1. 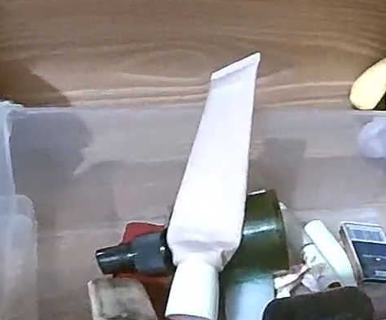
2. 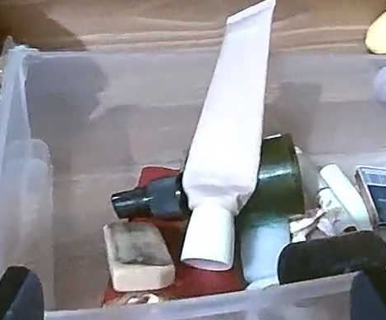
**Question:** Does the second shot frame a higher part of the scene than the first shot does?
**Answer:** No.

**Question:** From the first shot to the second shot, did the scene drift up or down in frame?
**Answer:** Up.

